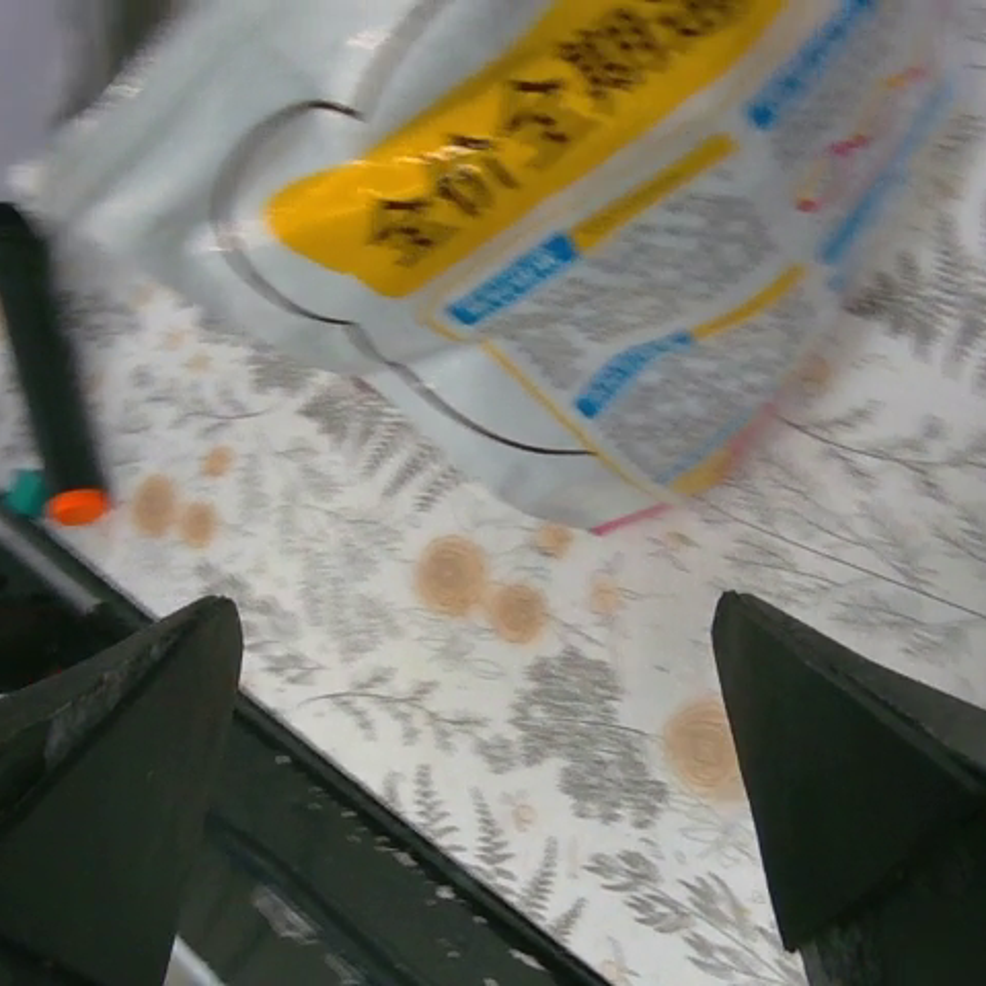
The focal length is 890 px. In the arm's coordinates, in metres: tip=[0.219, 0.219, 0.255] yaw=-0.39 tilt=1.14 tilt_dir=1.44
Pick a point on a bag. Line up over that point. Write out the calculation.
Bag: pixel (528, 204)
Going straight down, the gripper lands at: (777, 652)
Error right in the image ≈ 0.000 m
Error up in the image ≈ 0.087 m
Image right, in the arm's axes = (cos(yaw), sin(yaw)) = (cos(-0.39), sin(-0.39)) = (0.925, -0.380)
Image up, in the arm's axes = (-sin(yaw), cos(yaw)) = (0.380, 0.925)
Move = error right × image right + error up × image up = 0.000 × (0.925, -0.380) + 0.087 × (0.380, 0.925) = (0.033, 0.080) m
New position = tip + move = (0.219, 0.219) + (0.033, 0.080) = (0.252, 0.299) m
Length of the move = √(0.033² + 0.080²) = 0.087 m
Lined up already (within 0.02 m)? 0.087 ≥ 0.02, so no
